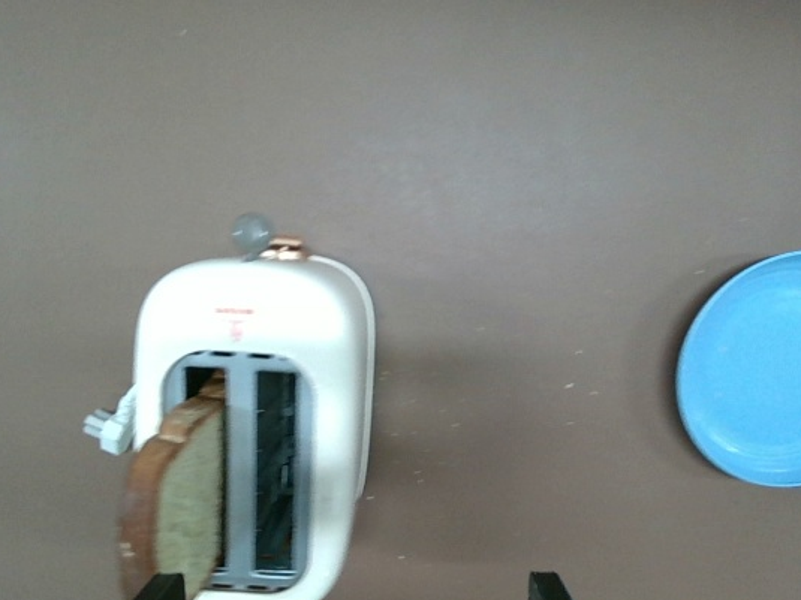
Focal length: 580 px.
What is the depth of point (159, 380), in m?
0.330
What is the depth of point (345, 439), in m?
0.341
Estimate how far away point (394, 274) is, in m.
0.479
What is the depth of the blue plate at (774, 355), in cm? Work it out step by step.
Actual span ≈ 19.3 cm
Opposite edges: (773, 258), (773, 485)
Span in pixels = 485 - 258 = 227 px
Depth = focal length × actual span / span in pixels = 580 × 19.3 / 227 = 49.3 cm
